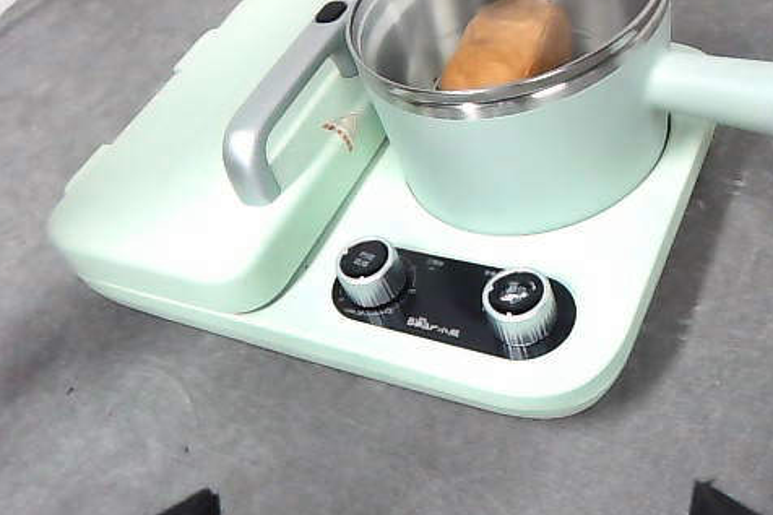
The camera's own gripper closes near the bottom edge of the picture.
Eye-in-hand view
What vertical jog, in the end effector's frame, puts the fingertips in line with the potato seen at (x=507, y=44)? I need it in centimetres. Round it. 7 centimetres up.
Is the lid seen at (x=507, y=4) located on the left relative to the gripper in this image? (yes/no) No.
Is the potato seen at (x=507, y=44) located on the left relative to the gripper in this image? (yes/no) No.
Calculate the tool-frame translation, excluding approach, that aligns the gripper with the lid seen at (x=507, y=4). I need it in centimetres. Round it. 3 centimetres right and 9 centimetres up.
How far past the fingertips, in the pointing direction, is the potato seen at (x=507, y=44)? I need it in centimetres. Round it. 27 centimetres.
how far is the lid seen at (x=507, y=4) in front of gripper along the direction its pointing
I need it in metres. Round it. 0.29 metres.
